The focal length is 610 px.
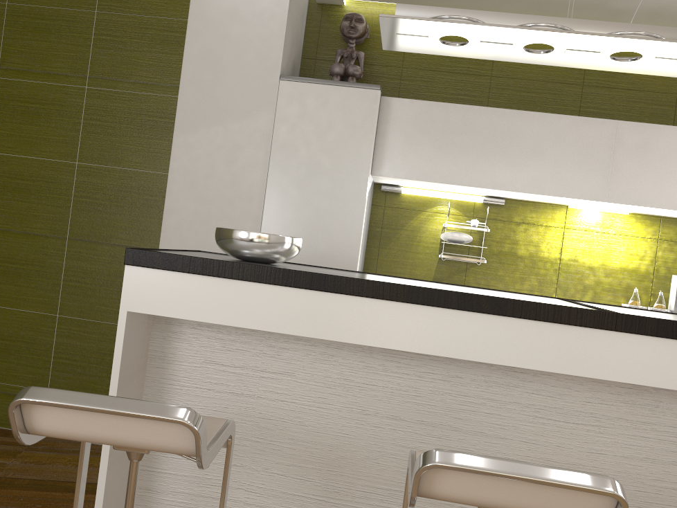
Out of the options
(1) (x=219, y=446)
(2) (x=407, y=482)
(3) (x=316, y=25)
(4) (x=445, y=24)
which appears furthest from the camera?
(3) (x=316, y=25)

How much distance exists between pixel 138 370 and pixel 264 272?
0.59 m

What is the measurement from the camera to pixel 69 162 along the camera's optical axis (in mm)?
3359

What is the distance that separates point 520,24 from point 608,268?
1.91m

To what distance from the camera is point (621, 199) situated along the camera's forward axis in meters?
3.17

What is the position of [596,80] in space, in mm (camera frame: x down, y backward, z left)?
(-995, -3507, -1480)

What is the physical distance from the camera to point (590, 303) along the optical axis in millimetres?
2334

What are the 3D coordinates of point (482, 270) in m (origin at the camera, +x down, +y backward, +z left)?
(0.10, -3.57, -0.84)

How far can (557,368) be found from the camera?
1.76m

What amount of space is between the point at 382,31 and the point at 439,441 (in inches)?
55.3

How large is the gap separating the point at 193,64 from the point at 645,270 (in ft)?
9.05

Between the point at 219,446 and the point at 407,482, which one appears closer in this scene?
the point at 219,446

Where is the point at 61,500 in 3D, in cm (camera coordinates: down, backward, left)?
(105, -263, 118)

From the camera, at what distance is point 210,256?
2174mm

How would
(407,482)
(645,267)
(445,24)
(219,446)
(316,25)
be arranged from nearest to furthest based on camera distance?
(219,446)
(407,482)
(445,24)
(645,267)
(316,25)

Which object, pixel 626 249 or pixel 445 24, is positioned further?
pixel 626 249

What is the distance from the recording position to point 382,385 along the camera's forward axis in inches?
79.7

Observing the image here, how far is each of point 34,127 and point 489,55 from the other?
8.20 ft

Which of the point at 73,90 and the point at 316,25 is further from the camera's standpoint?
the point at 316,25

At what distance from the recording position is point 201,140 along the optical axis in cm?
328

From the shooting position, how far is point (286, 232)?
3.23 m

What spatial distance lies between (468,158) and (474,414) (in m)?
1.65

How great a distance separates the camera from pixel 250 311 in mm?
1867
